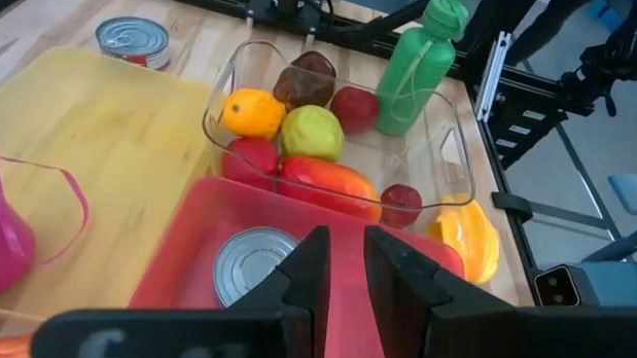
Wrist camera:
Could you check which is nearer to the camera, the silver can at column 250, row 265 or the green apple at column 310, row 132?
the silver can
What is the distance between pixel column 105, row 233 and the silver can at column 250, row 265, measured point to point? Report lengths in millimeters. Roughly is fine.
141 mm
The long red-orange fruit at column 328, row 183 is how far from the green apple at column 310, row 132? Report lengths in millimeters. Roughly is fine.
64 mm
